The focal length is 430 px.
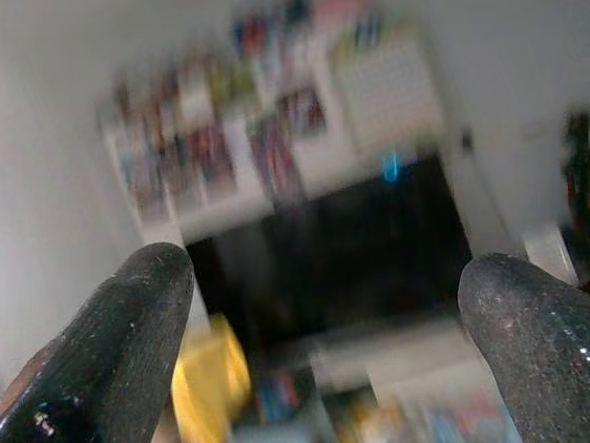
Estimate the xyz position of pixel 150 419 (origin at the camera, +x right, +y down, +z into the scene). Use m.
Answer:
(-0.026, 0.036, 0.076)

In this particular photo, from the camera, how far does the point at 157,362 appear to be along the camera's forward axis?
3.01 inches

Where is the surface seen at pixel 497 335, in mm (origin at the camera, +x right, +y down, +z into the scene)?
(41, 23, 86)

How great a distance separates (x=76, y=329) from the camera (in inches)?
2.60

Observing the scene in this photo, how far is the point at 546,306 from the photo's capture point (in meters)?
0.073

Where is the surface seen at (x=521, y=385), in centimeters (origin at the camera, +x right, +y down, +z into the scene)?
(4.3, 3.1, 7.9)

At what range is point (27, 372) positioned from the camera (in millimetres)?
62

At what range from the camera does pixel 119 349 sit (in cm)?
6.3

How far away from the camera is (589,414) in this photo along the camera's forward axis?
0.062 meters

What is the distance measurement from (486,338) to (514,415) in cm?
1.6

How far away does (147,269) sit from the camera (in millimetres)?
85

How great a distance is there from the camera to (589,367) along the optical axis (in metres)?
0.062

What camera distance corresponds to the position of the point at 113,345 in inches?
2.51
